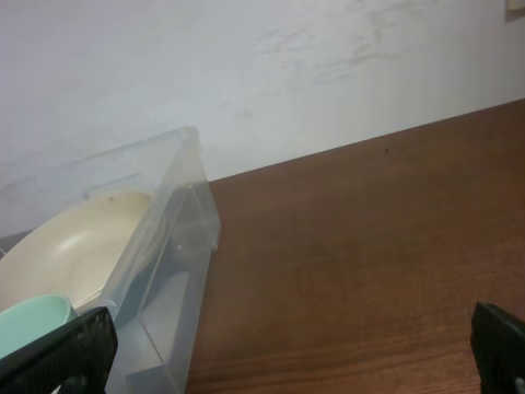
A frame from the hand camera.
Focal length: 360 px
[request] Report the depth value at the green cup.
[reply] 221 millimeters.
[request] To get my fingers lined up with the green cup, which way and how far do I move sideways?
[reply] 152 millimeters to the left.
